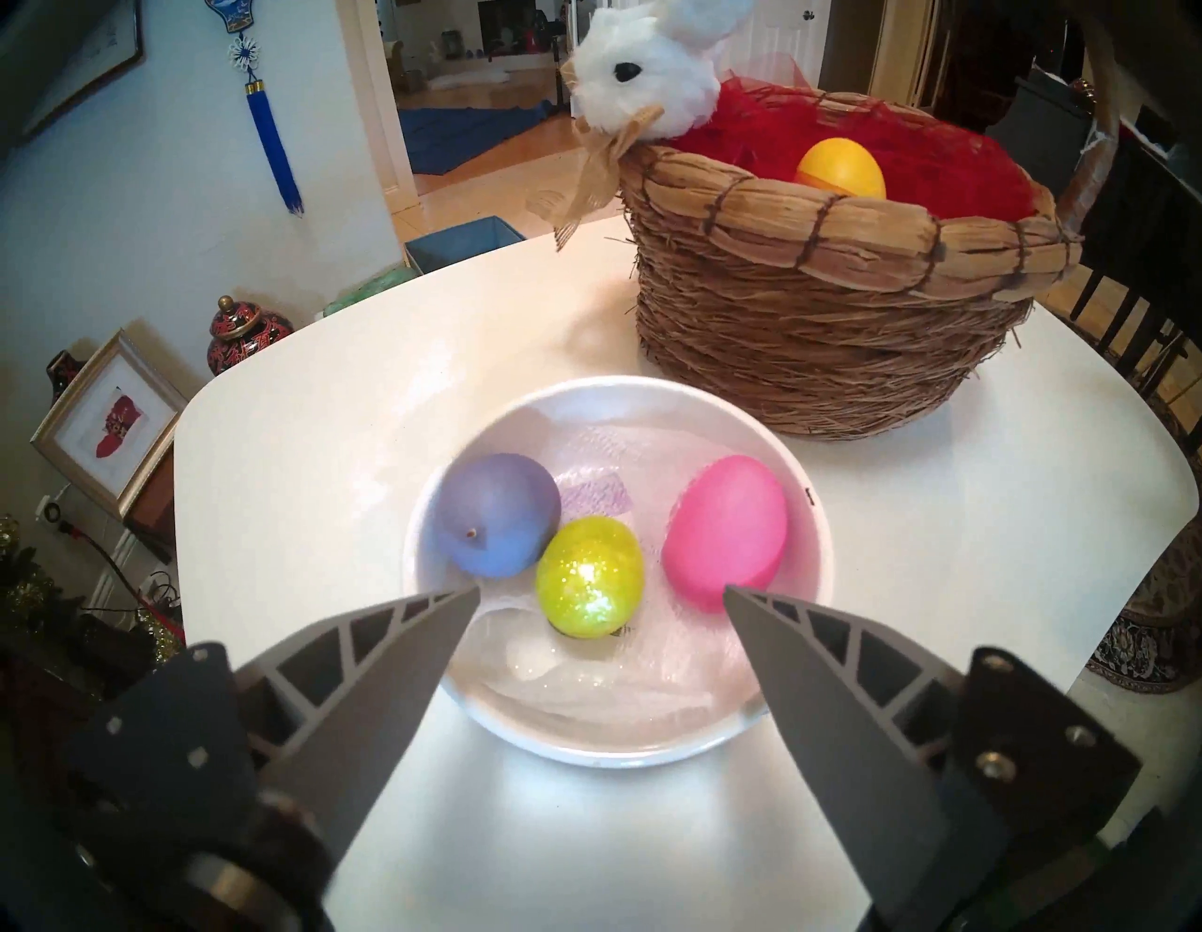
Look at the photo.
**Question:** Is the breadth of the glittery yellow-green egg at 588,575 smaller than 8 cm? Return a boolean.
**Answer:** True

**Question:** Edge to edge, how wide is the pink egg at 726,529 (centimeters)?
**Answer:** 3.9 cm.

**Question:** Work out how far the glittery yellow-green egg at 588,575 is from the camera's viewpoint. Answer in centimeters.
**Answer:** 13.6 cm.

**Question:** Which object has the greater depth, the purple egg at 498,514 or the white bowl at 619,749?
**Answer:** The purple egg.

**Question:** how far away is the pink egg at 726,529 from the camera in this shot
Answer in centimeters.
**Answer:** 14.4 cm.

